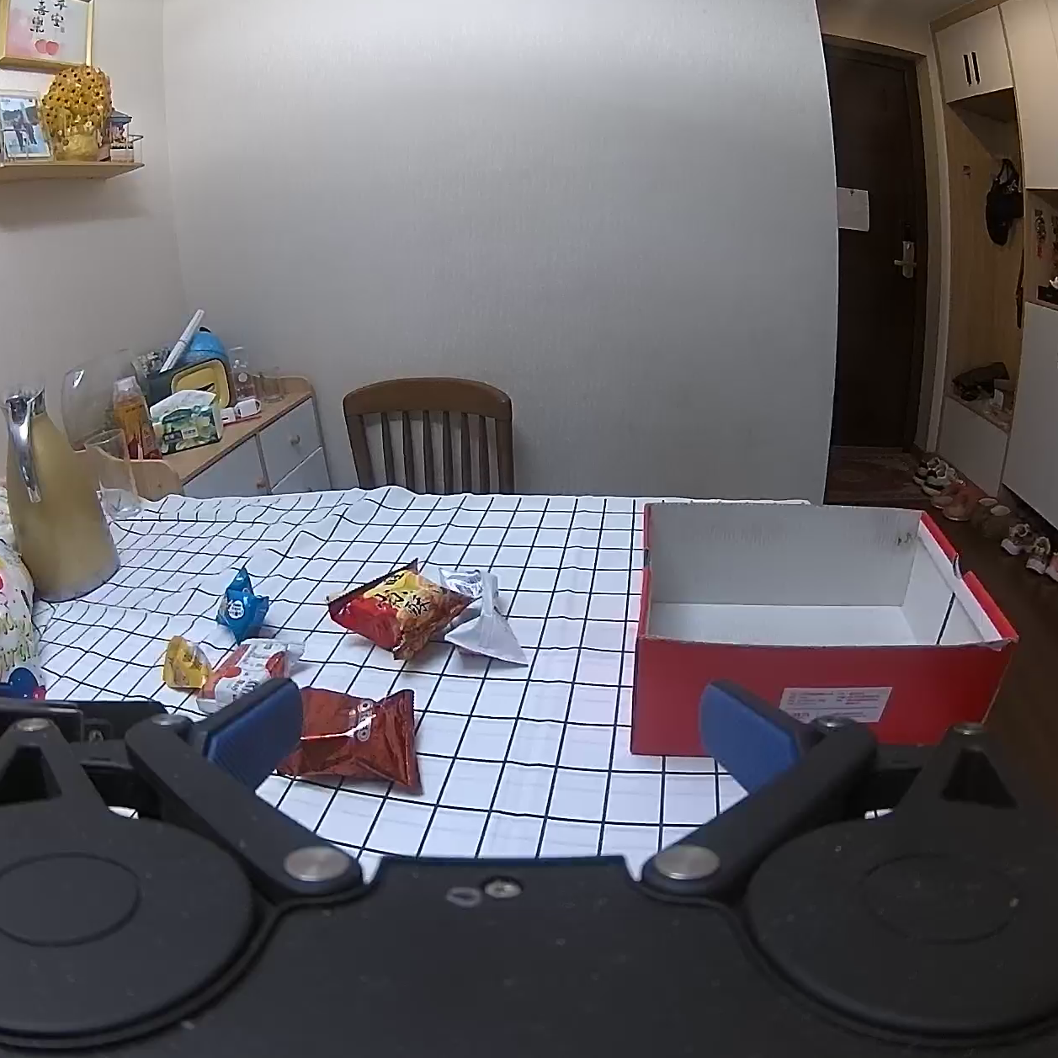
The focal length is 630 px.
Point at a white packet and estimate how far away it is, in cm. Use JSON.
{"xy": [482, 630], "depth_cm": 54.8}
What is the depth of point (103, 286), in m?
1.151
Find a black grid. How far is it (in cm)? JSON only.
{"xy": [529, 767], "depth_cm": 44.2}
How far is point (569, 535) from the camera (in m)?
0.762
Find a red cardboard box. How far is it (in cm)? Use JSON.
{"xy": [828, 611], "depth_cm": 56.5}
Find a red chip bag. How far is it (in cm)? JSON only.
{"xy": [398, 611], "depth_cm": 54.8}
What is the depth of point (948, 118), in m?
1.912
